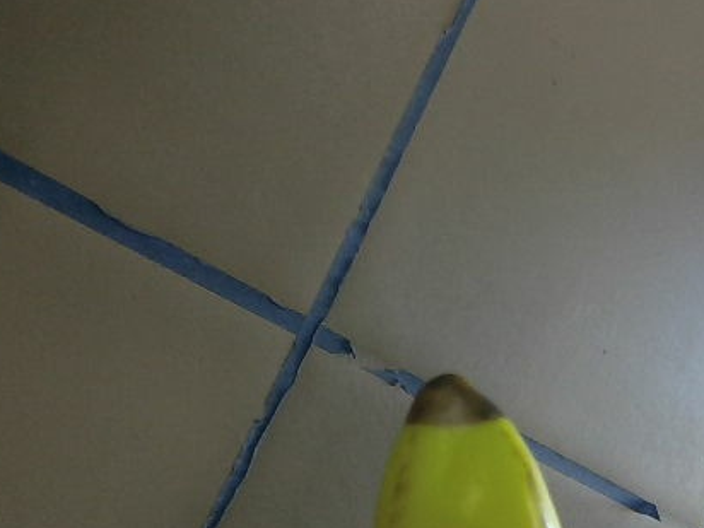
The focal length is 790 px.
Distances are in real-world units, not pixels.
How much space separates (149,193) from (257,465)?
0.135m

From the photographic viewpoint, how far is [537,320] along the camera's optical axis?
1.502 ft

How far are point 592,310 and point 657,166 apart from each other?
4.05 inches

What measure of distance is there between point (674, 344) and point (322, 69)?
1.051ft

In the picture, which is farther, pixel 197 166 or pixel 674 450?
pixel 674 450

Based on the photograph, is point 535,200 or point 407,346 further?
point 535,200

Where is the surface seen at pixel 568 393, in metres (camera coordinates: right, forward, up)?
(0.133, 0.480, -0.080)

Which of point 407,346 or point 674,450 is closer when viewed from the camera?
point 407,346

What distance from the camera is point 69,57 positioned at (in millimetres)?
311

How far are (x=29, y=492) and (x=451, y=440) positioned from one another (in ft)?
0.764

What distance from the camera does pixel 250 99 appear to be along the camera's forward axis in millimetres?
350

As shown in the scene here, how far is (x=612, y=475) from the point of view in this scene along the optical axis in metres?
0.513

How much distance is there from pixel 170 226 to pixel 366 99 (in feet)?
0.365

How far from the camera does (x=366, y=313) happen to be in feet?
1.296

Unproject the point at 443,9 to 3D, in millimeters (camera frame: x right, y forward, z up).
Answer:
(45, 397, 126)

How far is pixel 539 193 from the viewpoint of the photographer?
1.464ft

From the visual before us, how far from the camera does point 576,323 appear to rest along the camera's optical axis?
47.6 cm

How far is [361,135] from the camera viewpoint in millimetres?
381

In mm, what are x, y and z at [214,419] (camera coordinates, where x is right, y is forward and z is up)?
(-61, 359, -70)

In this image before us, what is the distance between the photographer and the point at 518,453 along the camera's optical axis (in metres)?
0.152

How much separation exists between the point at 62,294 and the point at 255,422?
0.343 feet

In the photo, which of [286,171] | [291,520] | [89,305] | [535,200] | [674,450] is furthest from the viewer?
[674,450]

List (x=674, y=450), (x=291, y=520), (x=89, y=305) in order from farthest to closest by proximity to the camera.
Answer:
(x=674, y=450)
(x=291, y=520)
(x=89, y=305)
